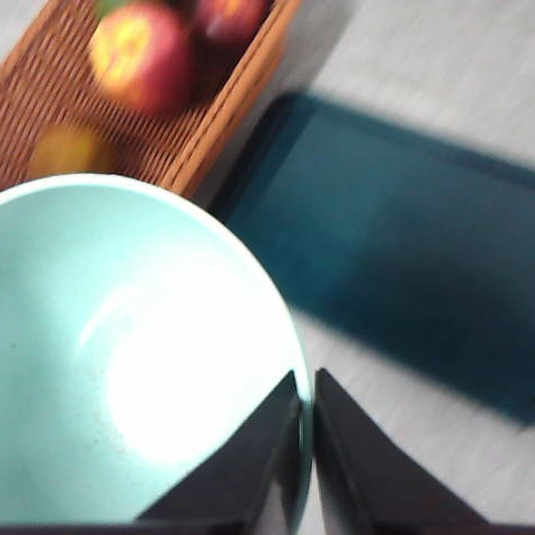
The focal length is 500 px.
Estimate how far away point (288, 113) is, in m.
0.382
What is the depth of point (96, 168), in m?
0.350
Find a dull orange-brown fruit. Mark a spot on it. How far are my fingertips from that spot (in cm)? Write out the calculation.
Where the fingertips would meet: pixel (309, 386), depth ≈ 12.3 cm
Dull orange-brown fruit: pixel (67, 151), depth ≈ 34.3 cm
Ahead = object depth − fingertip depth = 34.3 − 12.3 = 22.0 cm
Right of the fingertips ≈ -16.3 cm
Down from the fingertips ≈ -10.8 cm
Total distance = √(ahead² + right² + down²) = √(22.0² + (-16.3)² + (-10.8)²) = 29.4 cm
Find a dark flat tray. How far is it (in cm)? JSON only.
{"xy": [441, 269], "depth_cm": 32.4}
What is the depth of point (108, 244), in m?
0.137
